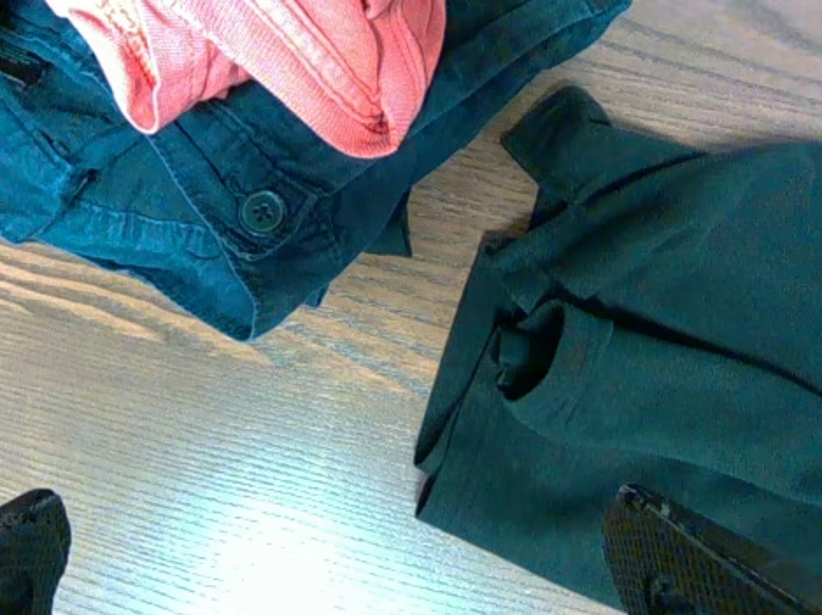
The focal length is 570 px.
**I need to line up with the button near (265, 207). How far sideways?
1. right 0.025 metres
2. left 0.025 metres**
2

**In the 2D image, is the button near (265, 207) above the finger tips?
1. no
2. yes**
2

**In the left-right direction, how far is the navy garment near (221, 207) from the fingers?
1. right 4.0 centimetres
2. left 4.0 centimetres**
2

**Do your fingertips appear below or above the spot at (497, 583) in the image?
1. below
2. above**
2

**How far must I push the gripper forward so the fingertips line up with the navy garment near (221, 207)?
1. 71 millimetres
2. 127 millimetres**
2

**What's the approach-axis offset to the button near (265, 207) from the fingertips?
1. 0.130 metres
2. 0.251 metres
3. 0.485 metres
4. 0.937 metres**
1

